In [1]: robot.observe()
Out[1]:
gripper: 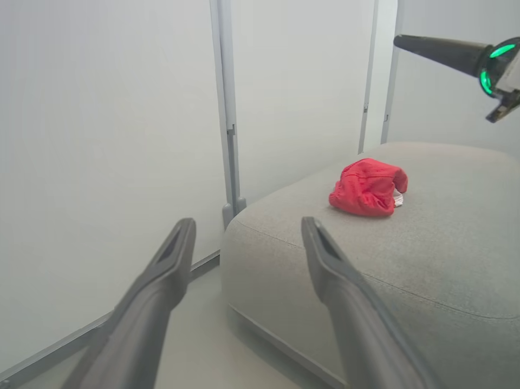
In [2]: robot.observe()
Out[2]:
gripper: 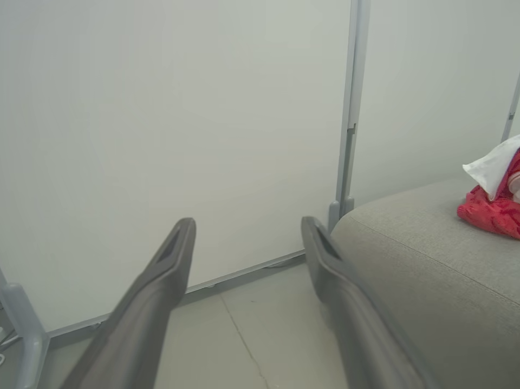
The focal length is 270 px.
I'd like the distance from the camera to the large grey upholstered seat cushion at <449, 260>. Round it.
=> 42 centimetres
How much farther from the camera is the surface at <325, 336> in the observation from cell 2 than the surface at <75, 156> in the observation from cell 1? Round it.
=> 16 centimetres
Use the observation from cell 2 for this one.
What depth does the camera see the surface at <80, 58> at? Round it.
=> 47 centimetres
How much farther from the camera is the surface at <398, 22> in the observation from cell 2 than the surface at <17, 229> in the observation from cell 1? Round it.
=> 33 centimetres
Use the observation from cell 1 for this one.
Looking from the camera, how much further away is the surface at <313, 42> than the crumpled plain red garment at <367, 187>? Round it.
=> 56 centimetres
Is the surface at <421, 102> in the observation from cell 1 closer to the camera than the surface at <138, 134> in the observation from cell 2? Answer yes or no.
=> no
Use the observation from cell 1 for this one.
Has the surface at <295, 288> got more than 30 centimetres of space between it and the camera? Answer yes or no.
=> yes
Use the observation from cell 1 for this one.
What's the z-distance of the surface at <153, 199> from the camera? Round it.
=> 69 centimetres
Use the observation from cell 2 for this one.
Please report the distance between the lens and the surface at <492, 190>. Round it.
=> 45 centimetres
